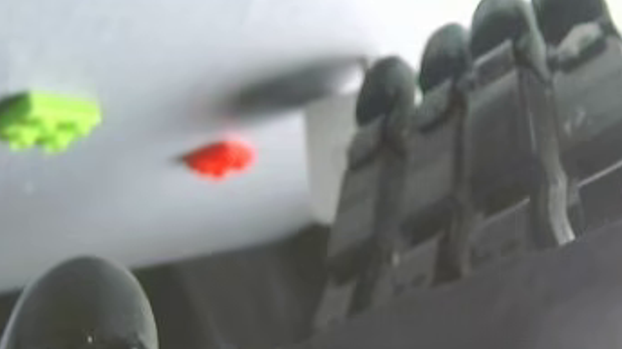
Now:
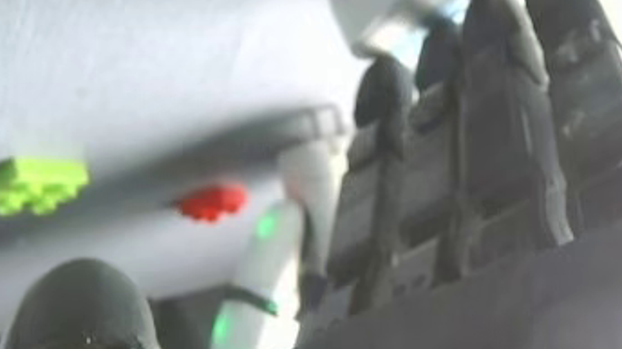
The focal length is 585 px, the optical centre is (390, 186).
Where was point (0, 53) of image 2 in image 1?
out of view
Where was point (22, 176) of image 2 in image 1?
[37, 110]
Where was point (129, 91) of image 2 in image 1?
[146, 25]
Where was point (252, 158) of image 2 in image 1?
[264, 110]
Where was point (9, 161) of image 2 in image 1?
[25, 94]
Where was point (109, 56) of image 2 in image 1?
out of view
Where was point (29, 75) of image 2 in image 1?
out of view
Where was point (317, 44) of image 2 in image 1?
out of view
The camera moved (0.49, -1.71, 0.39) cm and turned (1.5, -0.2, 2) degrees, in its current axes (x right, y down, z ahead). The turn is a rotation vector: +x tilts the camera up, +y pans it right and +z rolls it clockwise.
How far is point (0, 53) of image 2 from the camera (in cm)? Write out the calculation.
Same point in image 1: out of view, so can't triangulate
Depth by eye ≈ 18.1 cm
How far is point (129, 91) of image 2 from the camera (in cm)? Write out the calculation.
Same point in image 1: (146, 25)
Lens distortion: small
Corrected for the turn = (146, 25) rotated by (-1.5, 0.2, -2) degrees = (145, 50)
Shift in y = 50 − 91 = -41 px
Pixels from centre = 50 − 186 = -136 px
Depth = (focal length × move down − pixels from centre × move ahead) ÷ shift = (585 × (-1.71) − (-136) × 0.39) ÷ (-41) = (-1000.35 − (-53.04)) ÷ (-41) = -947.31 ÷ (-41) = 23.1 cm
